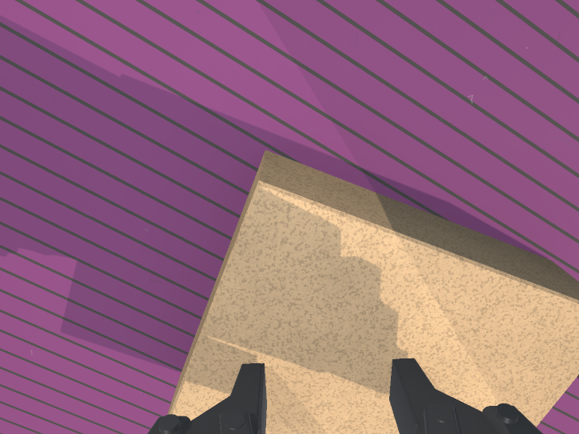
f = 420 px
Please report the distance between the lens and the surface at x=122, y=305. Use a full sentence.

The distance from the camera to the surface at x=122, y=305 is 15.4 cm.

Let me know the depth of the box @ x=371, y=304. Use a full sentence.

Along the camera's viewing axis, the box @ x=371, y=304 is 11.2 cm out.

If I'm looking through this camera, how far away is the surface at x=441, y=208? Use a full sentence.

As far as I can tell, the surface at x=441, y=208 is 14.1 cm from the camera.

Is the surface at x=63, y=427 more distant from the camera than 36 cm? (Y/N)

N.

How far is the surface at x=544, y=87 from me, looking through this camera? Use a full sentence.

The depth at the surface at x=544, y=87 is 12.7 cm.

